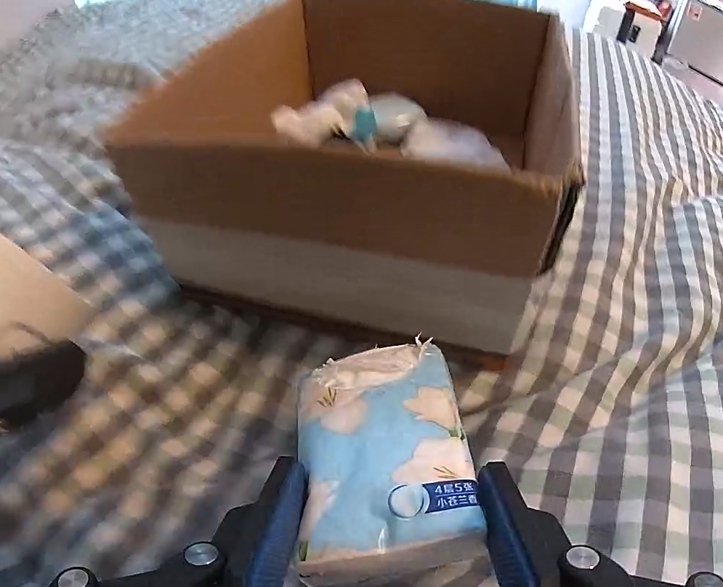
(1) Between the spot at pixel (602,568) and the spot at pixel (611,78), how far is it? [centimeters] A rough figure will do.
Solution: About 49 cm
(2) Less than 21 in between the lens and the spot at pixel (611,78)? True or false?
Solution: True
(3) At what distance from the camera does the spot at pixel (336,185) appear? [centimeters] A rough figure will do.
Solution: About 14 cm
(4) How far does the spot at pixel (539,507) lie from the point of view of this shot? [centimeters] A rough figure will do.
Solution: About 13 cm
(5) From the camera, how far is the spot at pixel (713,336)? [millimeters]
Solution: About 200 mm
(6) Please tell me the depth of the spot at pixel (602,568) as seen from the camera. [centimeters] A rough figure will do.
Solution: About 6 cm
